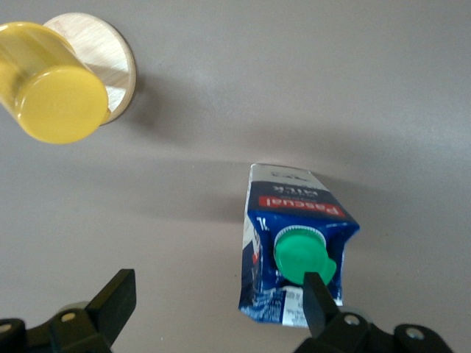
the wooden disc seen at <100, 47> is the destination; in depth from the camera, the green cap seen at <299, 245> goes farther
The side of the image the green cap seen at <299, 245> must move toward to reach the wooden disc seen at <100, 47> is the left.
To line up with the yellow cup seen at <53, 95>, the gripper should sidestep left.
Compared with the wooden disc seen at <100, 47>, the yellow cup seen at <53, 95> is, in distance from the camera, closer.
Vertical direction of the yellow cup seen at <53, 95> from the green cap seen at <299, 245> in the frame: up
